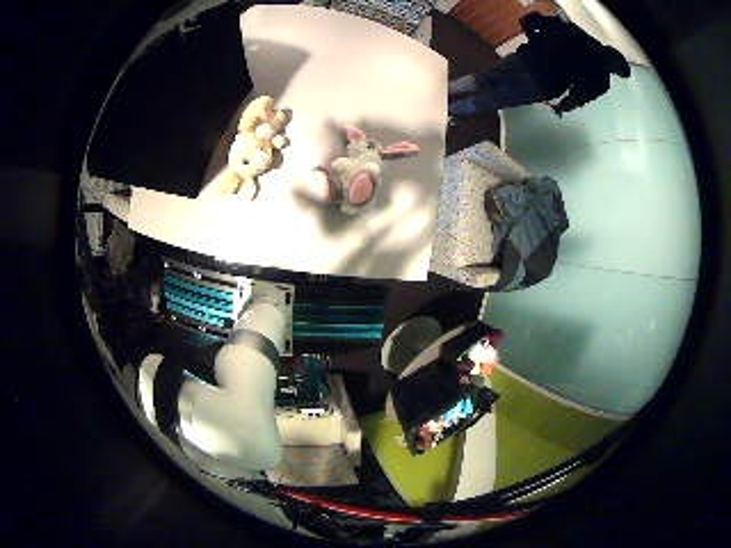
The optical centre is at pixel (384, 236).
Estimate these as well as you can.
The spot at pixel (435, 373) appears at a camera distance of 73.9 centimeters.
Between the cream plush toy at (256, 142) and the grey cloth at (528, 220), the one that comes first in depth is the cream plush toy.
In camera coordinates, the grey-and-pink plush bunny at (355, 174) has a depth of 24.9 centimeters.
The depth of the spot at pixel (515, 163) is 92.9 centimeters.
Weighing the spot at pixel (435, 87) against the spot at pixel (270, 183) for camera distance, the nearer is the spot at pixel (270, 183).
In this image, the depth of the spot at pixel (437, 334) is roughly 144.1 centimeters.
The spot at pixel (444, 270) is at a depth of 99.3 centimeters.
The spot at pixel (512, 149) is at a depth of 174.5 centimeters.
